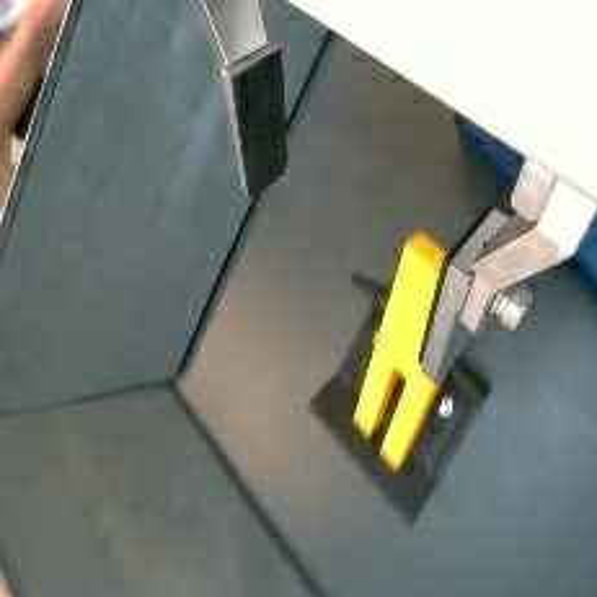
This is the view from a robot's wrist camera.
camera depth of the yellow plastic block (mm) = 294
